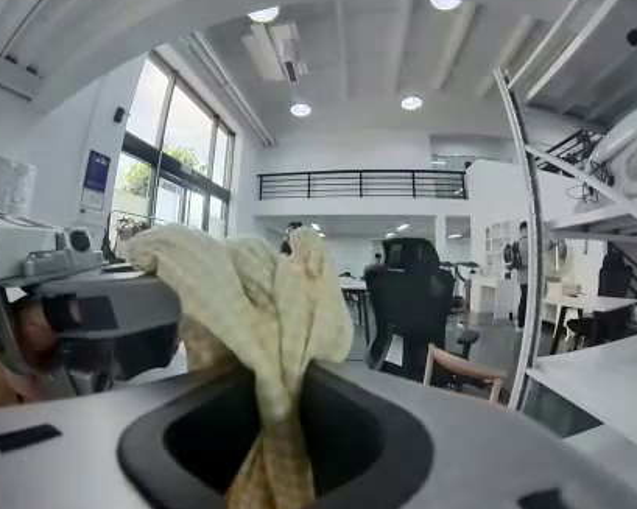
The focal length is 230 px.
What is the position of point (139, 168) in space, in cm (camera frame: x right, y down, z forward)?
(-283.8, -138.4, 294.7)

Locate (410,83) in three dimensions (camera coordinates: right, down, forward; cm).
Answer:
(286.4, -491.4, 585.3)

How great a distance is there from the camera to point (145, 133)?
2.924 meters

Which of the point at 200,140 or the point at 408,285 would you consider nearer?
the point at 408,285

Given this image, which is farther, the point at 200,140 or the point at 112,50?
the point at 200,140

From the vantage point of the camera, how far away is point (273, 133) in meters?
6.925

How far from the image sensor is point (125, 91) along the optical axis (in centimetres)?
206.8

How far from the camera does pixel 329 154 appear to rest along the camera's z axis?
677.1 centimetres

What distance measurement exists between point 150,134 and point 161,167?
0.605 meters

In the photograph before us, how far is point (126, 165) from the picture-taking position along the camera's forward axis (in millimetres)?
2700

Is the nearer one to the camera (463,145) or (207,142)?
(207,142)

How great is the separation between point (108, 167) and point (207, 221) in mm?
2988

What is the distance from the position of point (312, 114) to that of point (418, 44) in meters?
3.610

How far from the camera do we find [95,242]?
200.6 cm

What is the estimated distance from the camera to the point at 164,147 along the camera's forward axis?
338.1 centimetres

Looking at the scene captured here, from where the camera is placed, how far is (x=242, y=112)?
539.2cm

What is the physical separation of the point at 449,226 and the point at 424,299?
627.5 centimetres

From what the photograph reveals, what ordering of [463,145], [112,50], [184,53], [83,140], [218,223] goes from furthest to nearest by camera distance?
1. [463,145]
2. [218,223]
3. [184,53]
4. [83,140]
5. [112,50]

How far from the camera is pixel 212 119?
15.846 feet

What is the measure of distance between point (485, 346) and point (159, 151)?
19.251 ft

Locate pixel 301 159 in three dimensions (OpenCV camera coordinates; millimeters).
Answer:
(-473, -2922, 6884)

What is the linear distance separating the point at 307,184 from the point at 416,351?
632.7 centimetres

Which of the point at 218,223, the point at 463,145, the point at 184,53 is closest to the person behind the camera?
the point at 184,53
